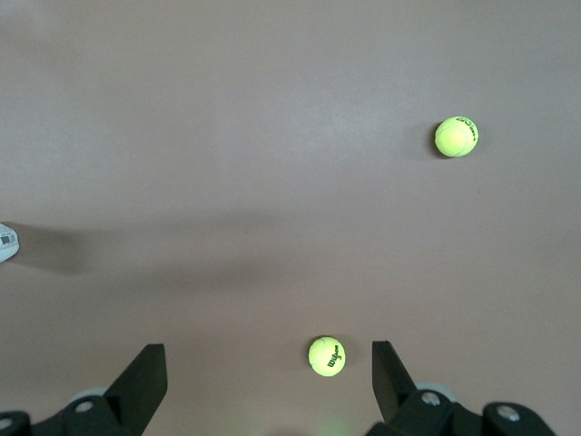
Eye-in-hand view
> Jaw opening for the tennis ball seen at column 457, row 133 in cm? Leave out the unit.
6.6
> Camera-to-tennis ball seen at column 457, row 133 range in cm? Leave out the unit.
57.2
